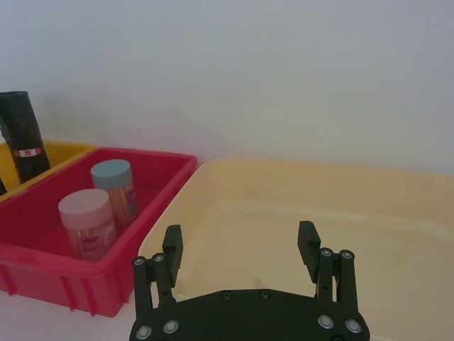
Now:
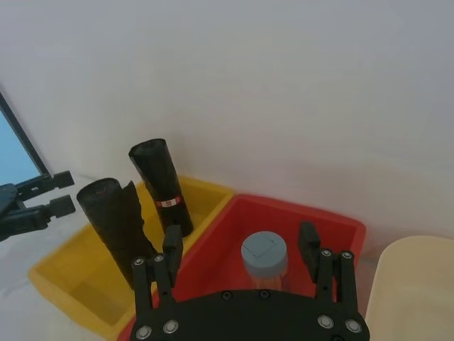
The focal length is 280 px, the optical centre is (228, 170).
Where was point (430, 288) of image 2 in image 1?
[240, 198]
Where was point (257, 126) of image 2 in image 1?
[113, 82]
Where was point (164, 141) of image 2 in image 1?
[26, 92]
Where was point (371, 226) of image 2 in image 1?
[202, 160]
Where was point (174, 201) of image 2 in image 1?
[34, 151]
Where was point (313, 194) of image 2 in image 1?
[160, 139]
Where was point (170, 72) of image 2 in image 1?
[34, 32]
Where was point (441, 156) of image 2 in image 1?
[231, 94]
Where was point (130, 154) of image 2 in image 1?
out of view
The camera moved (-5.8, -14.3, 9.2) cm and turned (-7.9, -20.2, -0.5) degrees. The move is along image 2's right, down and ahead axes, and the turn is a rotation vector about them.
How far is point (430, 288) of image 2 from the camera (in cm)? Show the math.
Match in image 1: (240, 198)
Lens distortion: small
Corrected for the turn = (240, 198) rotated by (7.9, 20.2, 0.5) degrees = (345, 160)
Shift in y = 160 - 288 = -128 px
Pixels from centre = 160 - 170 = -10 px
Depth = (focal length · move down - pixels from centre · move ahead) / shift = (280 · (-14.3) - (-10) · 9.2) / (-128) = (-4004 - (-92)) / (-128) = -3912 / (-128) = 30.6 cm
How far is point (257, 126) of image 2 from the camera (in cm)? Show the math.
Match in image 1: (113, 82)
Lens distortion: small
Corrected for the turn = (113, 82) rotated by (7.9, 20.2, 0.5) degrees = (216, 45)
Shift in y = 45 - 126 = -81 px
Pixels from centre = 45 - 170 = -125 px
Depth = (focal length · move down - pixels from centre · move ahead) / shift = (280 · (-14.3) - (-125) · 9.2) / (-81) = (-4004 - (-1150)) / (-81) = -2854 / (-81) = 35.2 cm
